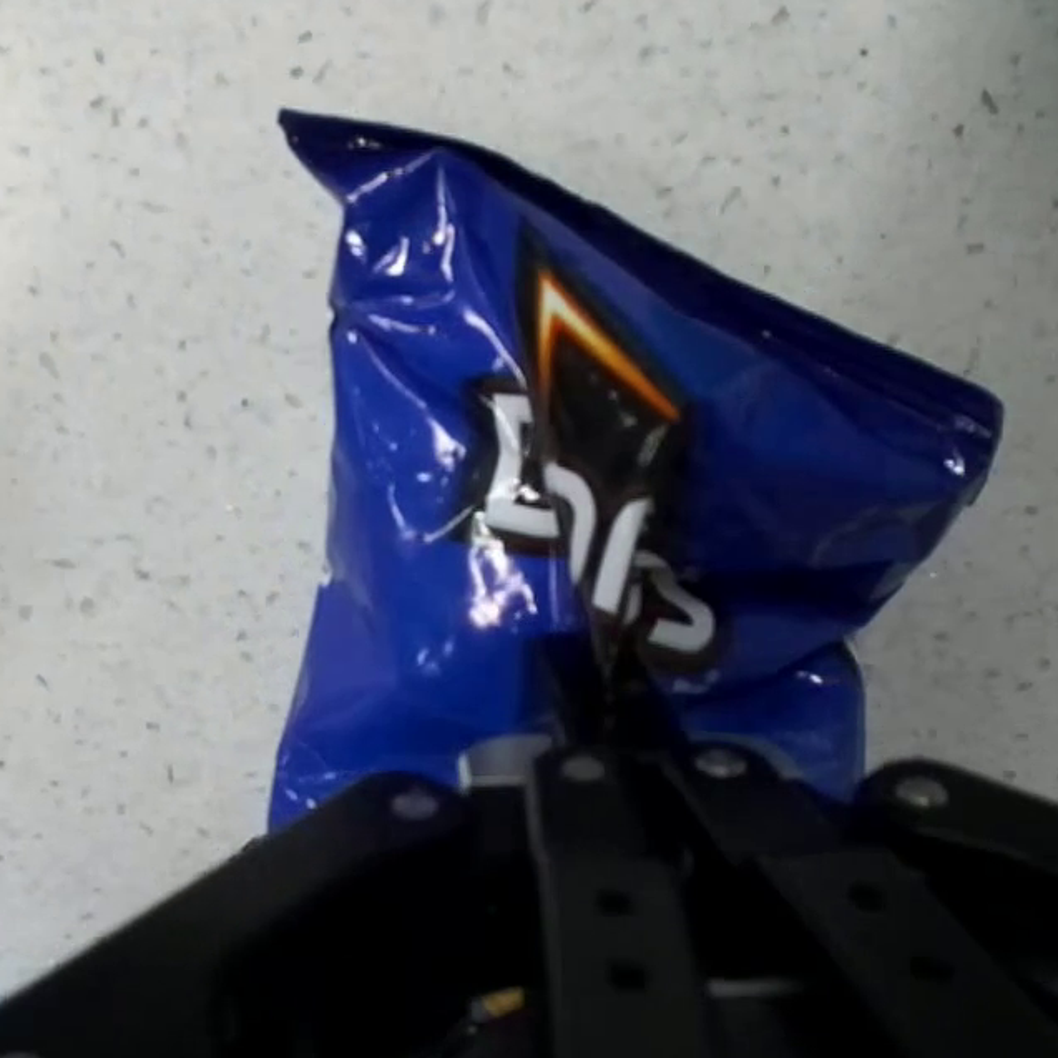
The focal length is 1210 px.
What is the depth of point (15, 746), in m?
0.250
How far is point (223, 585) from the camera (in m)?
0.238
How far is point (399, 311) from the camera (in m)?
0.155
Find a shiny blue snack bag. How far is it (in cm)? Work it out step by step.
Position in the image: (658, 470)
Endpoints: (333, 470), (983, 481)
Span in pixels = √((983 − 333)² + (481 − 470)²) = 650 px
True span ≈ 8.2 cm
Depth = focal length × true span / span in pixels = 1210 × 8.2 / 650 = 15.3 cm
